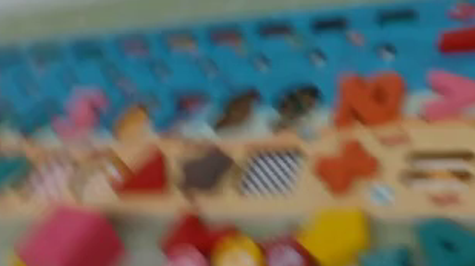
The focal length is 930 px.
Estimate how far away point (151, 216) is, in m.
0.50
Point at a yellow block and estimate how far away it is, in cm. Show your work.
Location: (334, 237)
Endpoints: (315, 257), (364, 214)
Size in the image = sqrt((364 - 315)^2 + (257 - 214)^2) = 65 px
True size: about 3.0 cm
Distance from the camera = focal length * true size / size in the image = 930 * 3.0 / 65 = 42.9 cm
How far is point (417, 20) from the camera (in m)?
0.53
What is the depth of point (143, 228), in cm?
49.0
